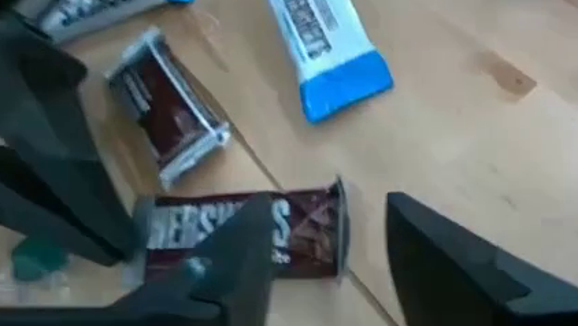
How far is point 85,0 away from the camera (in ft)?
0.686

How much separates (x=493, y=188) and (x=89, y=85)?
0.171 meters

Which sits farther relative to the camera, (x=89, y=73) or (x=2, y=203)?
(x=89, y=73)

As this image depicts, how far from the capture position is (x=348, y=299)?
135mm

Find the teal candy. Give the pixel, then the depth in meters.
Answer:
(36, 260), 0.164 meters

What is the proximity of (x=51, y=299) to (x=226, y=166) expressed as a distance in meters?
0.080

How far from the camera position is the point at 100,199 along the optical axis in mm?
150

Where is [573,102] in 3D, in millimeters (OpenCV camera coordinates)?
(89, -19, 136)

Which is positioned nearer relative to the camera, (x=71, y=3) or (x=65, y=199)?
(x=65, y=199)

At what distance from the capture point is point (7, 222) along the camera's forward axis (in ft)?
0.475

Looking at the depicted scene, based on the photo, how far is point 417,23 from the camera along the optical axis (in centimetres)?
16.3

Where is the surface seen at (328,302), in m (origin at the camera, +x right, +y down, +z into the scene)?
(0.012, 0.042, 0.137)

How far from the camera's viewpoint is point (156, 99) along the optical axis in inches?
6.81

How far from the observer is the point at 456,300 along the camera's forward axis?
2.87 inches

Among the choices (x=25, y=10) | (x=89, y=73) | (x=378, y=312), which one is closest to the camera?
(x=378, y=312)

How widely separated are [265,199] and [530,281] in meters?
0.055

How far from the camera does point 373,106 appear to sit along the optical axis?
156 mm

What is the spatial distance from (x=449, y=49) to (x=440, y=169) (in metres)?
0.045
